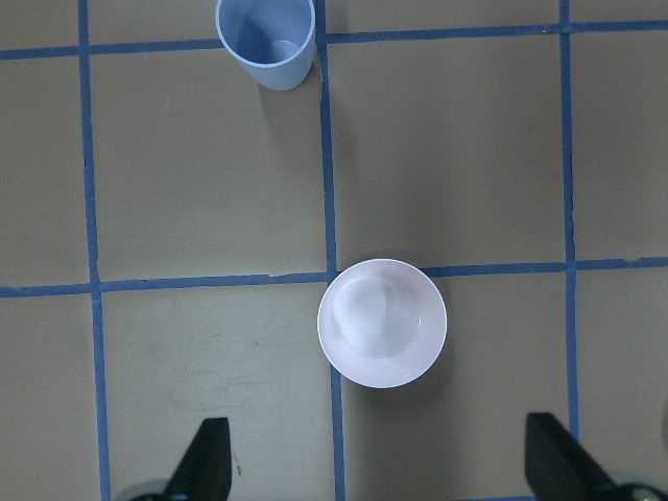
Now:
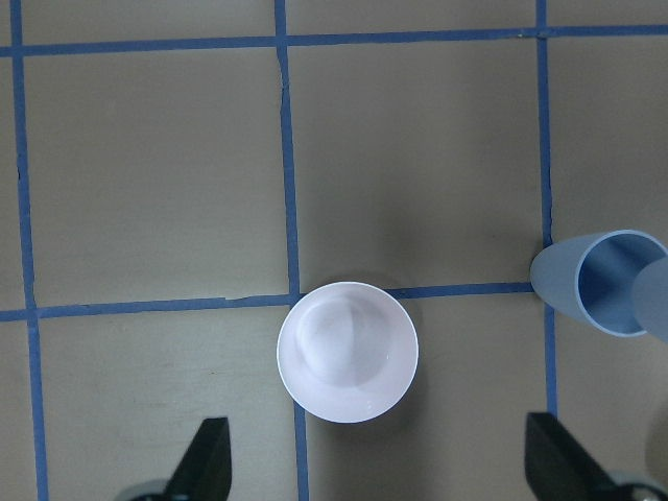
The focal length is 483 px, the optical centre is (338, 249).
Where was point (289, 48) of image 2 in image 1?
[328, 45]
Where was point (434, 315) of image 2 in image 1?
[461, 292]
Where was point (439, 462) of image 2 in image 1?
[465, 429]
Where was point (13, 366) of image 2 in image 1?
[78, 335]
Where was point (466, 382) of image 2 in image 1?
[490, 355]
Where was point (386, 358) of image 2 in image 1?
[416, 332]
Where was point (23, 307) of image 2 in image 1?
[88, 281]
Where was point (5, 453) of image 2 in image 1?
[71, 413]
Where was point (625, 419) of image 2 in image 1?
[642, 392]
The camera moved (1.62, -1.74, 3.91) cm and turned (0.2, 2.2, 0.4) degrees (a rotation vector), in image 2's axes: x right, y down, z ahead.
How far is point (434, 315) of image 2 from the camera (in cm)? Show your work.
Match in image 1: (461, 292)
Lens distortion: small
Without the rotation = (461, 292) rotated by (-0.2, -2.2, -0.4) degrees = (442, 293)
Parallax in y = 293 - 315 = -22 px
Pixels from centre = 293 - 249 = 44 px
Depth = (focal length * move down - pixels from centre * move ahead) / parallax = (483 * (-1.74) - 44 * 3.91) / (-22) = (-840.42 - 172.04) / (-22) = -1012.46 / (-22) = 46.0 cm
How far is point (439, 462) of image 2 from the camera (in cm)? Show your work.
Match in image 1: (465, 429)
Lens distortion: small
Without the rotation = (465, 429) rotated by (-0.2, -2.2, -0.4) degrees = (447, 428)
Parallax in y = 428 - 462 = -34 px
Pixels from centre = 428 - 249 = 179 px
Depth = (focal length * move down - pixels from centre * move ahead) / parallax = (483 * (-1.74) - 179 * 3.91) / (-34) = (-840.42 - 699.89) / (-34) = -1540.31 / (-34) = 45.3 cm
